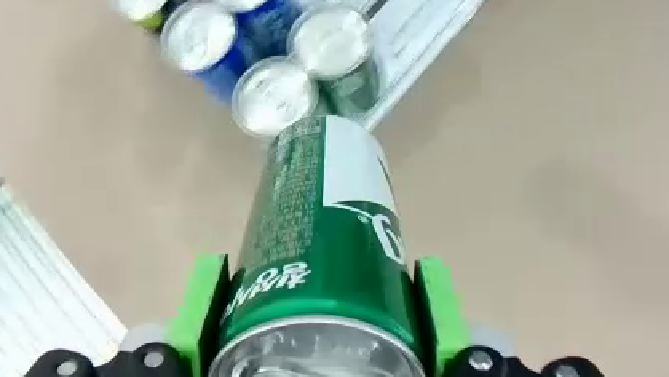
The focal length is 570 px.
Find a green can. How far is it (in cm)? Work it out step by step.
Position in the image: (331, 37)
Opposite edges: (315, 78), (370, 37)
Size in pixels = √((370 − 315)² + (78 − 37)²) = 69 px
Physical size ≈ 4.4 cm
Depth = focal length × physical size ÷ size in pixels = 570 × 4.4 ÷ 69 = 36.3 cm
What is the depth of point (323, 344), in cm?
10.5
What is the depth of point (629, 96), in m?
0.46
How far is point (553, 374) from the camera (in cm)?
9.5
